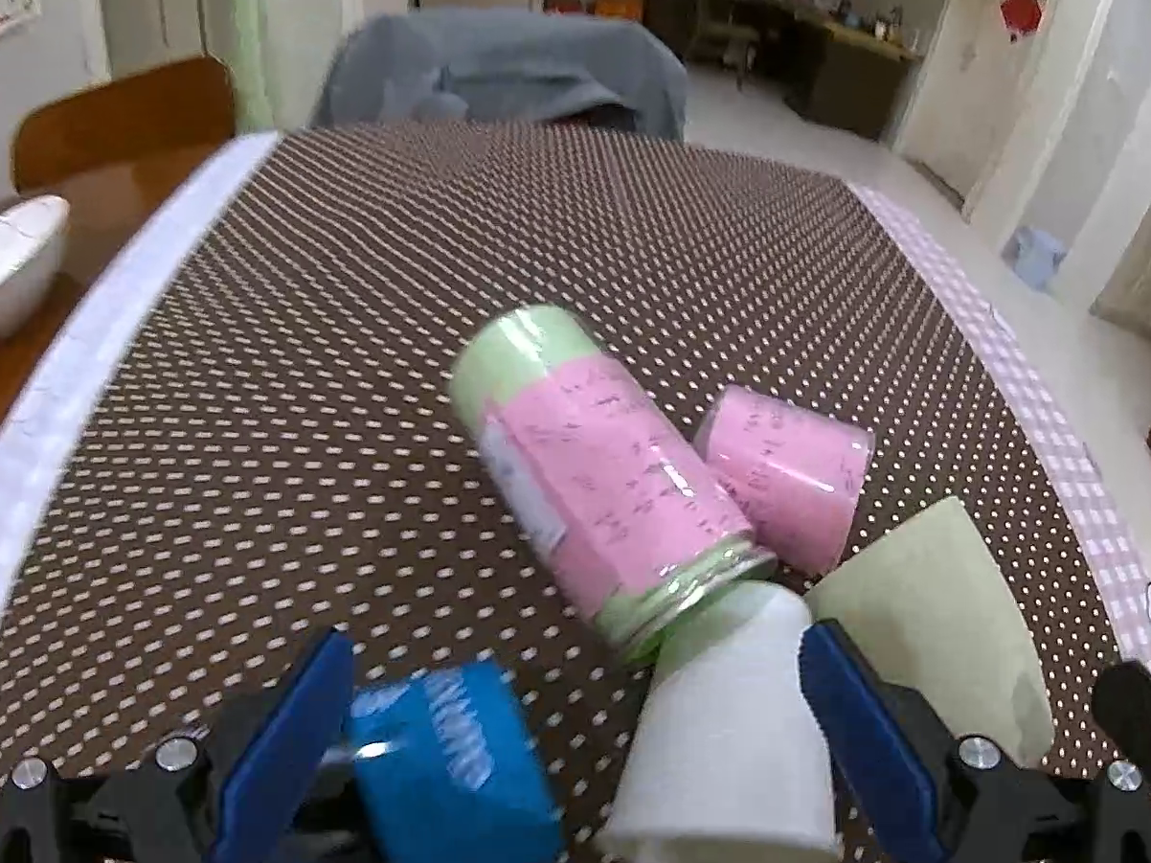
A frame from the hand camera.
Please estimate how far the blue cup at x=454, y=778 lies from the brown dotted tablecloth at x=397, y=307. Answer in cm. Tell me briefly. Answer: About 27.0 cm.
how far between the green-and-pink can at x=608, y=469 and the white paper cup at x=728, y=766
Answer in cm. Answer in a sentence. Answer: I'd say 10.1 cm.
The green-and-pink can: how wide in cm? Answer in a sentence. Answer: It's about 6.5 cm across.
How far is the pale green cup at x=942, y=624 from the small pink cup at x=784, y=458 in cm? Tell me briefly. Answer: Just about 9.0 cm.
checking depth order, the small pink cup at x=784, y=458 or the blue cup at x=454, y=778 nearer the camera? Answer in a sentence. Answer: I'd say the blue cup.
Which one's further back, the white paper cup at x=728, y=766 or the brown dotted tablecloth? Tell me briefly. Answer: the brown dotted tablecloth
